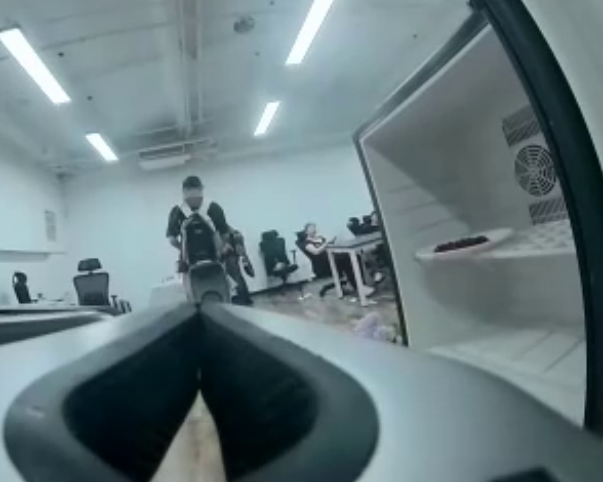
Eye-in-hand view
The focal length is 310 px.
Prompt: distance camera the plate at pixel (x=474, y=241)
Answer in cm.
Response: Maybe 47 centimeters.

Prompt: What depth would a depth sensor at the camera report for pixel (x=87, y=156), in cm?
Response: About 434 centimeters.

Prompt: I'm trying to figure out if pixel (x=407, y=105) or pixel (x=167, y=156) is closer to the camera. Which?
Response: Pixel (x=407, y=105), I think.

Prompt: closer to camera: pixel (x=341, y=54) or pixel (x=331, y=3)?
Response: Closer: pixel (x=331, y=3)

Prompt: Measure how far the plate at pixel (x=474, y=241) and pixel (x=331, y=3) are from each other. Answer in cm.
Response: About 266 centimeters apart.

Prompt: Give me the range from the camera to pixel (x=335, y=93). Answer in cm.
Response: Somewhere near 529 centimeters.

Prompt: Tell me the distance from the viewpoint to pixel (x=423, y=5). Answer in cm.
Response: It's about 363 centimeters away.

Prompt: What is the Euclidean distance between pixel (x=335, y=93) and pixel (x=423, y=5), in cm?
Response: 213 centimeters or so.

